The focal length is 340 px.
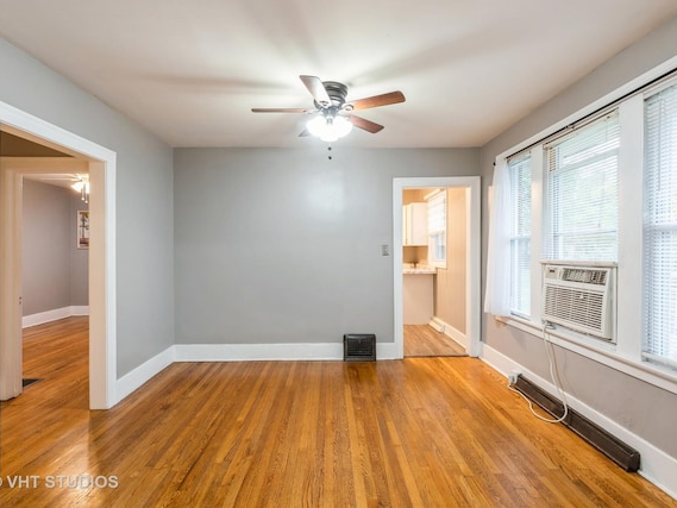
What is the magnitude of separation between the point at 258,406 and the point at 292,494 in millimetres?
1153

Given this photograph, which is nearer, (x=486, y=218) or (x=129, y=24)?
(x=129, y=24)

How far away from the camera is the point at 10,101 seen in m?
1.97

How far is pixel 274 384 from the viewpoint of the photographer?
3.41 meters

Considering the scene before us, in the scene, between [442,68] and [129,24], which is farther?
[442,68]

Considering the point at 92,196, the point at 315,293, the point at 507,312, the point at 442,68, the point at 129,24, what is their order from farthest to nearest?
the point at 315,293 > the point at 507,312 > the point at 92,196 > the point at 442,68 > the point at 129,24

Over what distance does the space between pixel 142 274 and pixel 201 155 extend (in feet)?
5.26

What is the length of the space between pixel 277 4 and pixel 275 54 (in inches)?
17.9

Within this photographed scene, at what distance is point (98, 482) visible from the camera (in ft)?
6.40

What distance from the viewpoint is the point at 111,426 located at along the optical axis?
2.58m

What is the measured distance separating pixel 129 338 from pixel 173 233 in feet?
4.59

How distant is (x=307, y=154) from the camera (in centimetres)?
418

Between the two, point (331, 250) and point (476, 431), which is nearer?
point (476, 431)

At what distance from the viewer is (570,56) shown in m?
2.28

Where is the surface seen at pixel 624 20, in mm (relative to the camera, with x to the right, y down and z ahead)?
(1568, -1283, 1939)

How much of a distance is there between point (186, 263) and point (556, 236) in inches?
153

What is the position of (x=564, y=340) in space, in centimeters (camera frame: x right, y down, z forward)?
(177, 68, 275)

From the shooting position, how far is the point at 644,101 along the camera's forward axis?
6.89ft

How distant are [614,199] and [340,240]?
2.62 metres

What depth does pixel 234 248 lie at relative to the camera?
13.7 ft

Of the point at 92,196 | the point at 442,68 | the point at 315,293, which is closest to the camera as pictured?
the point at 442,68

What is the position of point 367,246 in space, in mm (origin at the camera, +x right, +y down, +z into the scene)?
(346, -87, 4241)

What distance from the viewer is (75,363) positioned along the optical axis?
4.03 m
